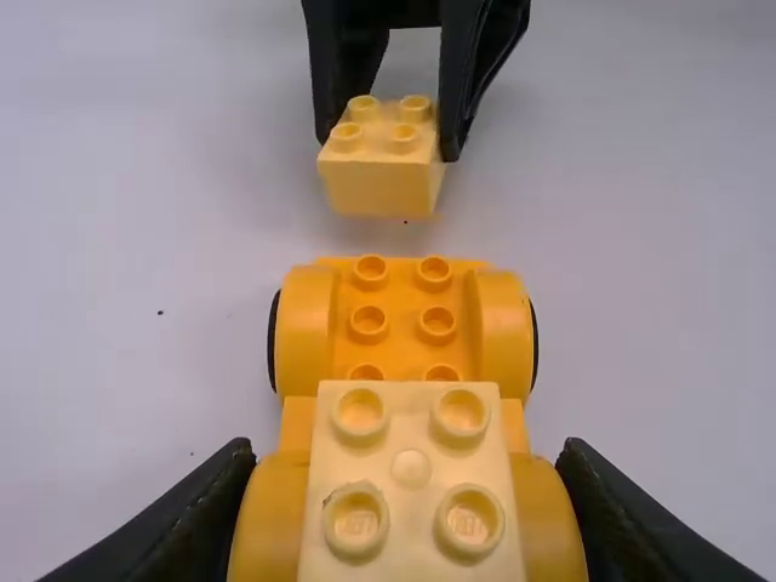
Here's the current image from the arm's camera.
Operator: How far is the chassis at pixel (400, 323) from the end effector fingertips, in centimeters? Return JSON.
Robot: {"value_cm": 3.4}
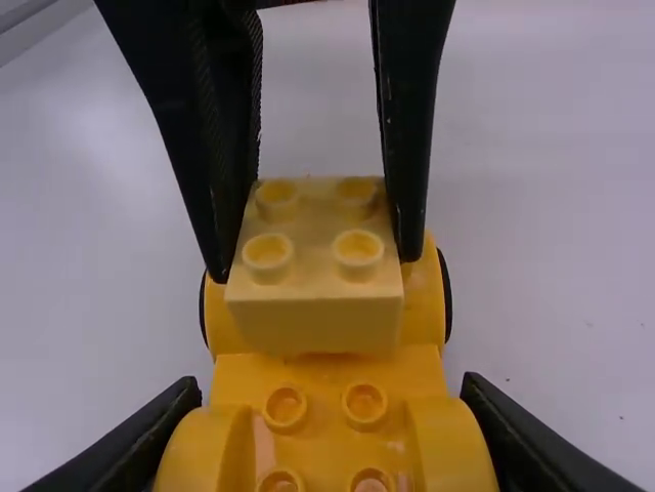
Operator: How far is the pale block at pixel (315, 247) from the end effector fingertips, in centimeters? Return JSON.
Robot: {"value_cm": 3.8}
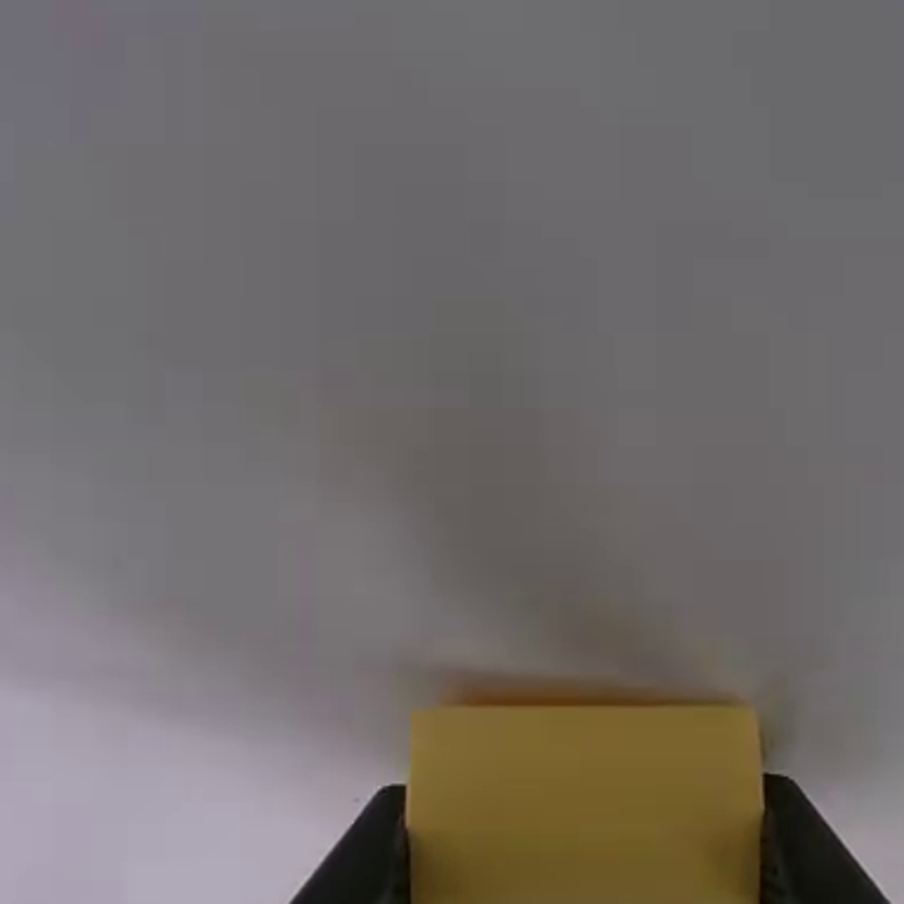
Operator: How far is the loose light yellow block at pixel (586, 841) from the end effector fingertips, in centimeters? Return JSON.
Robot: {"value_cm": 1.4}
